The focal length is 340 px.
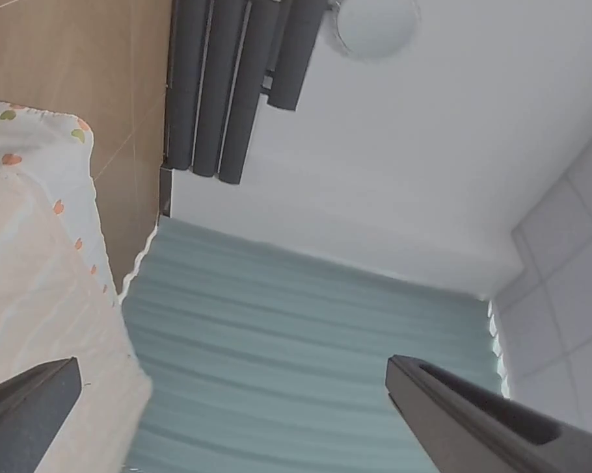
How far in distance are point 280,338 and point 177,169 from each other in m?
1.294

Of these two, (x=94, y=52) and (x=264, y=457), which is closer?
(x=94, y=52)

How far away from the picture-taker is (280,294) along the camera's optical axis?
234.5 centimetres

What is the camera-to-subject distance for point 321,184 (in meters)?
2.428

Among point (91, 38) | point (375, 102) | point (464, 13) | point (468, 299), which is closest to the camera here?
point (91, 38)

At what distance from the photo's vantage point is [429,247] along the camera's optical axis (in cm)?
245.8

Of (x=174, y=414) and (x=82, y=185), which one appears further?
(x=174, y=414)

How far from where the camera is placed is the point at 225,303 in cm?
218.2

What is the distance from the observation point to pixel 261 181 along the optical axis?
226.2 cm

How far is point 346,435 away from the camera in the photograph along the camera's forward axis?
6.182 feet

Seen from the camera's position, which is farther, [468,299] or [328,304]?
[468,299]

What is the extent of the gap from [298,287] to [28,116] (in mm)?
2189

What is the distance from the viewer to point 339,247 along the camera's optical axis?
2.514 metres

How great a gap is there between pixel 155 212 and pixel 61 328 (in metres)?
2.030

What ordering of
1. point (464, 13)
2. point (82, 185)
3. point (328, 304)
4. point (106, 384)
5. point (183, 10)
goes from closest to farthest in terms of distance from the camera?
point (82, 185), point (106, 384), point (183, 10), point (464, 13), point (328, 304)

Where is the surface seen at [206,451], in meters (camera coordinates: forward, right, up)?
(1.604, -0.431, -1.163)

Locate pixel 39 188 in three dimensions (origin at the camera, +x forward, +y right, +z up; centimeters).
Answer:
(28.6, -26.6, 4.7)

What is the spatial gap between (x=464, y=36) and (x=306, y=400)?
2.311 meters

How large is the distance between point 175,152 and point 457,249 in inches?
82.93

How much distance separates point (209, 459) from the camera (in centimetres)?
158.5

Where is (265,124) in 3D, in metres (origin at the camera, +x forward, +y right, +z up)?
(2.162, -0.193, 0.744)

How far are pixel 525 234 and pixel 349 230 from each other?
159.5 cm

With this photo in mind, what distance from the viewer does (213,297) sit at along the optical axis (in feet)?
7.171
